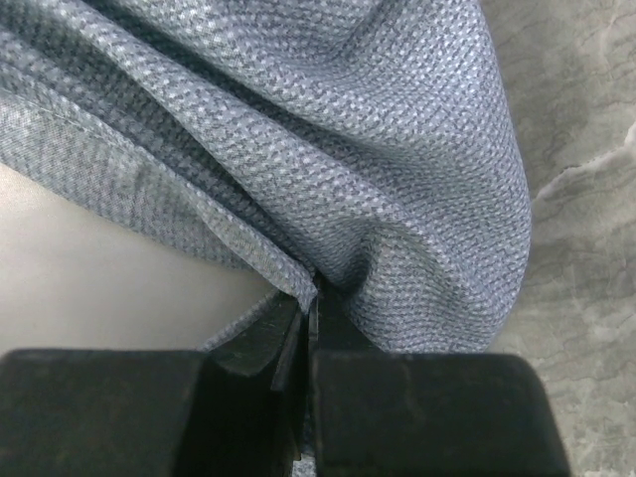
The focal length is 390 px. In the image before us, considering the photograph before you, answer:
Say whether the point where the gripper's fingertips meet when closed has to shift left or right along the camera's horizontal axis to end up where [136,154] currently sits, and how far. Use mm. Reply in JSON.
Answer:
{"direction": "left", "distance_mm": 52}

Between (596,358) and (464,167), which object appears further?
(596,358)

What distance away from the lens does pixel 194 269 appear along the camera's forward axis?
154 mm

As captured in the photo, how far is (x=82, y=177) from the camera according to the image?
0.417 feet

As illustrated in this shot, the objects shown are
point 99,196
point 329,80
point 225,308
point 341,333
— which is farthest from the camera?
point 225,308

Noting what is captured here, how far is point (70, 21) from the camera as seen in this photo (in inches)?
4.05

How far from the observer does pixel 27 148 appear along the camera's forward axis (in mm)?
122

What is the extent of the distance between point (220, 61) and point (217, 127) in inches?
0.70

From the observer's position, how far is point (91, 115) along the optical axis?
112 mm

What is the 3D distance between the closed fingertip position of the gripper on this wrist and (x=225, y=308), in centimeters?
3.8

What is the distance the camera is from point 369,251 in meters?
0.13

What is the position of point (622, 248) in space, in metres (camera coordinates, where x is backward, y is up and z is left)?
(-0.177, -0.006, -0.136)

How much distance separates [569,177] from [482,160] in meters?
0.09

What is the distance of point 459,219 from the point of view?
135mm

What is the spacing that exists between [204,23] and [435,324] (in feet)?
0.39

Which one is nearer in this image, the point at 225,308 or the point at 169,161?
the point at 169,161

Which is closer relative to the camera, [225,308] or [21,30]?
[21,30]

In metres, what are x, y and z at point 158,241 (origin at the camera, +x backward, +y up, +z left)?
(-0.142, -0.002, 0.061)

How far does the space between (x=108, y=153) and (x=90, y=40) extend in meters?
0.03

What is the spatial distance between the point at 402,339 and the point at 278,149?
0.254 feet

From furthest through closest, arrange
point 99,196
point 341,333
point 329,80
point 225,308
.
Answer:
point 225,308
point 99,196
point 329,80
point 341,333

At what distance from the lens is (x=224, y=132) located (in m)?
0.10

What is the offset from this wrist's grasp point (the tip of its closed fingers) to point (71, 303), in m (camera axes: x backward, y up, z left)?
(-0.003, -0.008, 0.095)

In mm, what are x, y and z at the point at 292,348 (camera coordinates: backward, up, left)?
(-83, -24, 7)

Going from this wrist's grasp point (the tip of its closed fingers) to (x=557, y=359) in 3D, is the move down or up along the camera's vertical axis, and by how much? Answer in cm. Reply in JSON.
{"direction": "down", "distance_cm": 4.2}

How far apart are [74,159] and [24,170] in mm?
17

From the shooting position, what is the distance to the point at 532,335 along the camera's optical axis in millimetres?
193
